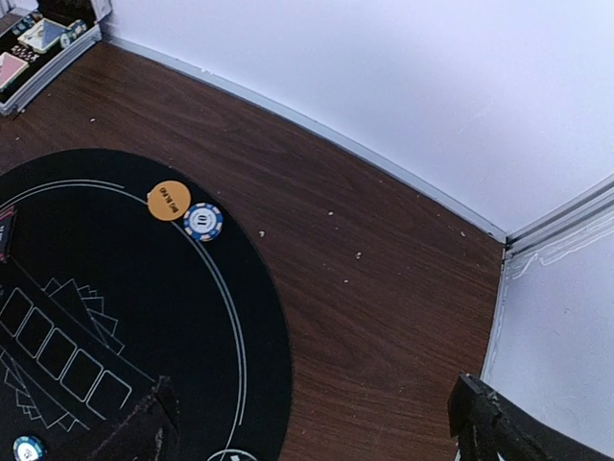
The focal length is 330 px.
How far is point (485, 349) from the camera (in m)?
0.368
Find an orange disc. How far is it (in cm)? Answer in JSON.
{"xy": [170, 201], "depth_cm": 33.4}
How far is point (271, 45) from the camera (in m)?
0.361
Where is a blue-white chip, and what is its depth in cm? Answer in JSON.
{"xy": [202, 221], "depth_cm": 32.1}
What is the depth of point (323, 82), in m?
0.384
